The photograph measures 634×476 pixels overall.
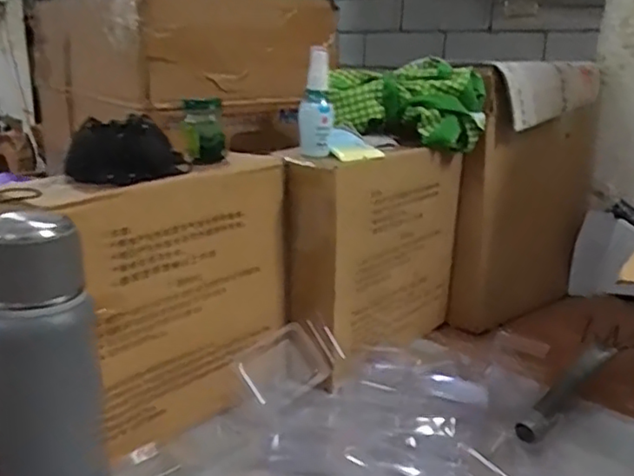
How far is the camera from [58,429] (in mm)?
487

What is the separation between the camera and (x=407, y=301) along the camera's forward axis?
2.830 feet

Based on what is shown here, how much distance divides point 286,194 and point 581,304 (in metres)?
0.624

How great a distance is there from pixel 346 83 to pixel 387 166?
16.2 cm

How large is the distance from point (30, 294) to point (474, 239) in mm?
632

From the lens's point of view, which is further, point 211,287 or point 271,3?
point 271,3

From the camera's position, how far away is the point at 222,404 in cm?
70.1

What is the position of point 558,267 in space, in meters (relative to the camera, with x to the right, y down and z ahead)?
(0.403, 0.049, 1.058)

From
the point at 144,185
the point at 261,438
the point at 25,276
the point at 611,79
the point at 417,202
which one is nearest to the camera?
the point at 25,276

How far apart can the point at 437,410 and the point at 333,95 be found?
1.372ft

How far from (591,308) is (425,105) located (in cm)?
50.5

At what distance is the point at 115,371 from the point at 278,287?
210mm

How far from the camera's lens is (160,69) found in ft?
2.834

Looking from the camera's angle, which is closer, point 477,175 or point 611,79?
point 477,175

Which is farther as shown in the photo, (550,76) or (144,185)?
(550,76)

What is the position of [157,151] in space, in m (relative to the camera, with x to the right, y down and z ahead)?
(-0.155, -0.084, 0.615)

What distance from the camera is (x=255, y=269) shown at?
0.703 metres

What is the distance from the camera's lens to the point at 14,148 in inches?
105.63

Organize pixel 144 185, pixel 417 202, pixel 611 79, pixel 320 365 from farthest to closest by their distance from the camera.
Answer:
pixel 611 79 → pixel 417 202 → pixel 320 365 → pixel 144 185

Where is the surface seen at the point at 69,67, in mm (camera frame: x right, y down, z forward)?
(-410, -283, 1050)

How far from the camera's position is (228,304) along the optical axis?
68.7 cm

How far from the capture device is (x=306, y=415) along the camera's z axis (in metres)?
0.683

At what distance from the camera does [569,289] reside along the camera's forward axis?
1093mm
